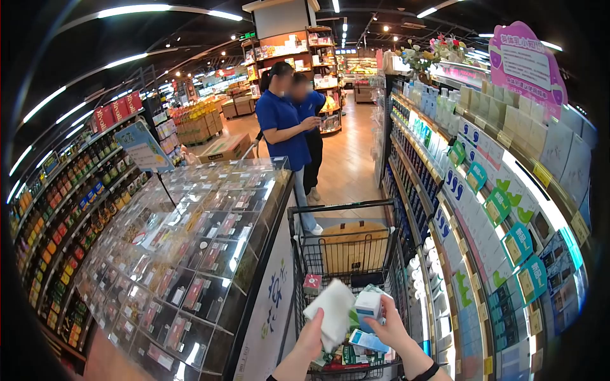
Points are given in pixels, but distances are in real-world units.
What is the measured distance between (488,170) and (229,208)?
1251 mm

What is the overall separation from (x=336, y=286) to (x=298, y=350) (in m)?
0.184

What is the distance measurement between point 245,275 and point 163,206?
1036 millimetres

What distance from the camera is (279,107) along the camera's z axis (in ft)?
4.365

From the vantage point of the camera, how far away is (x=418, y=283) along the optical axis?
1065 mm

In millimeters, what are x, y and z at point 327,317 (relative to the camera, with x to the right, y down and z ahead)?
(47, 283, 382)

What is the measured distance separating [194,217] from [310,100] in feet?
4.887

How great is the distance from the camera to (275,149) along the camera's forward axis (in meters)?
1.516

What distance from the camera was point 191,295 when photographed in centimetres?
62.3

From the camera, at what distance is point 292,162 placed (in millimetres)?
1591

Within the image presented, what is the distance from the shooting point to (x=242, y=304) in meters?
0.716

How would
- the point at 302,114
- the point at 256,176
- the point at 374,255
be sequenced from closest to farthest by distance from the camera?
the point at 374,255 < the point at 256,176 < the point at 302,114

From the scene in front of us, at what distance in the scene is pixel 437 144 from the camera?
90.5 cm

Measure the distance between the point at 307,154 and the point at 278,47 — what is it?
386.7cm

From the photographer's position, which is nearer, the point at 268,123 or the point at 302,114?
the point at 268,123

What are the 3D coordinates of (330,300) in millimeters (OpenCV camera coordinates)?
(57, 251, 409)

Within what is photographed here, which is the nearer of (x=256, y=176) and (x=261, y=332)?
(x=261, y=332)

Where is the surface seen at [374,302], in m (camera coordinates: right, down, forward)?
(0.144, 0.231, 0.352)

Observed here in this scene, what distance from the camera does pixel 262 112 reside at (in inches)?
51.44

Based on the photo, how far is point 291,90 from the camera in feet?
5.157

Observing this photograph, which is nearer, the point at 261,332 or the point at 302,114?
the point at 261,332

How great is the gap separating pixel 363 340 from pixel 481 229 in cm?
57.6

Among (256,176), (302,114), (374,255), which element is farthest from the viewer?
(302,114)
